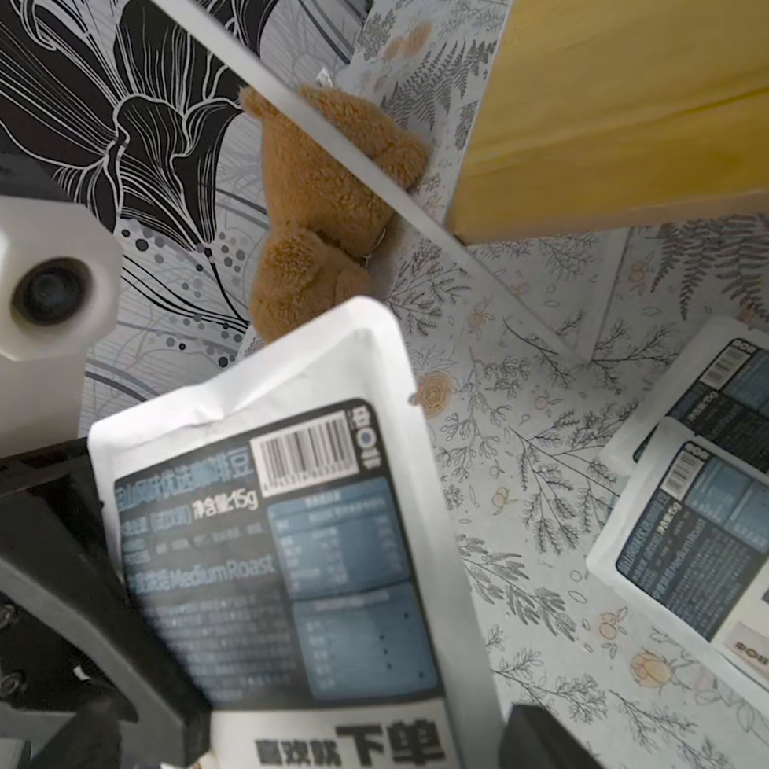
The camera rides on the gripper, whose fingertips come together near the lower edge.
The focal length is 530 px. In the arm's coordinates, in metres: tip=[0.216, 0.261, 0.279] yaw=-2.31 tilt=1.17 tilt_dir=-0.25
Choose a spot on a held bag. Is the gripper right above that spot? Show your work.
Held bag: at (299, 573)
Going straight down, the gripper lands at: (335, 735)
Offset right in the image ≈ 0.005 m (measured parallel to the ground, though from here the point appears left of the landing spot)
Offset up in the image ≈ 0.025 m
Image right, in the arm's axes = (cos(yaw), sin(yaw)) = (cos(-2.31), sin(-2.31)) = (-0.674, -0.739)
Image up, in the arm's axes = (-sin(yaw), cos(yaw)) = (0.739, -0.674)
Move = offset right × image right + offset up × image up = 0.005 × (-0.674, -0.739) + 0.025 × (0.739, -0.674) = (0.015, -0.021) m
Goal = tip + move = (0.216, 0.261) + (0.015, -0.021) = (0.231, 0.240) m
Distance to move = √(0.015² + (-0.021)²) = 0.026 m
Lined up (within 0.02 m)? 0.026 ≥ 0.02, so no
